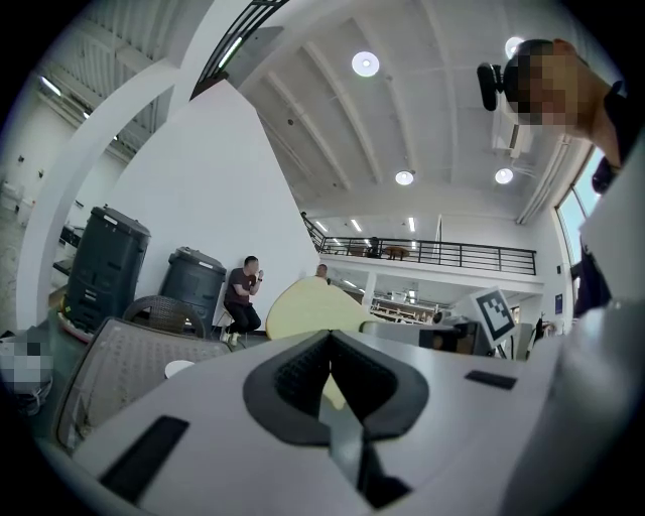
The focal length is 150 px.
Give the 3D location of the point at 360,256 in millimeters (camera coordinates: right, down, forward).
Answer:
(1402, -12, 5725)

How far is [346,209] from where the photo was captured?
22.420ft

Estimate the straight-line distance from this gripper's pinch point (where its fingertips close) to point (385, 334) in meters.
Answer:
0.068

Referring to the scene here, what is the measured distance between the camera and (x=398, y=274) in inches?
170.80

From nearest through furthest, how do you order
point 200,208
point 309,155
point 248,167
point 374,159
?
point 200,208 < point 248,167 < point 374,159 < point 309,155

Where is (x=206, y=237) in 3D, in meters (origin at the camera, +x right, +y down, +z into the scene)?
(-1.621, -0.269, 1.792)

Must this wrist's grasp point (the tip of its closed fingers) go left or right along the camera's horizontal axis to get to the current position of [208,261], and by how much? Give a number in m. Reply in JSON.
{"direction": "left", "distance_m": 1.112}

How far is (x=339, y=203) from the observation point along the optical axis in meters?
7.046

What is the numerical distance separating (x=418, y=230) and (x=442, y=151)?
3.775m

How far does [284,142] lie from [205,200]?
525.9 cm

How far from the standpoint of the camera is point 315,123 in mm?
4369

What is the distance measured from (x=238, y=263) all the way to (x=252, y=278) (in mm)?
363

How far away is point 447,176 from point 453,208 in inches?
48.44

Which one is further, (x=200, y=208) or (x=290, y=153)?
(x=290, y=153)

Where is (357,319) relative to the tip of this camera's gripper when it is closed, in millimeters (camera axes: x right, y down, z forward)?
(31, 20, 58)

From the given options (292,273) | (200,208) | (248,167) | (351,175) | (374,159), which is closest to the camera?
(200,208)

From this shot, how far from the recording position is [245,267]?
211.7cm

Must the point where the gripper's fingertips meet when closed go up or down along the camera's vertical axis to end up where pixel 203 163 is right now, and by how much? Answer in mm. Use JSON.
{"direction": "up", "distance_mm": 1339}

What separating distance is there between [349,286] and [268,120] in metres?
7.857

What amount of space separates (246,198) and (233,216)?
37.8 cm

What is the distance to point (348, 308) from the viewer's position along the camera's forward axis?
0.173 metres

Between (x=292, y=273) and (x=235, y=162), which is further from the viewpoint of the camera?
(x=292, y=273)

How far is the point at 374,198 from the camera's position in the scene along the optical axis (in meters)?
6.186

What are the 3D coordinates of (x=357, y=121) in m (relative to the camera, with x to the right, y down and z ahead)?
(1.088, -4.390, 3.908)

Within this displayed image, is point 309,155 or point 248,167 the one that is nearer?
point 248,167

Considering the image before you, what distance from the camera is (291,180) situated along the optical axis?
7091 millimetres

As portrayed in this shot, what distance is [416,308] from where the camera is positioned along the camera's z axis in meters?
4.230
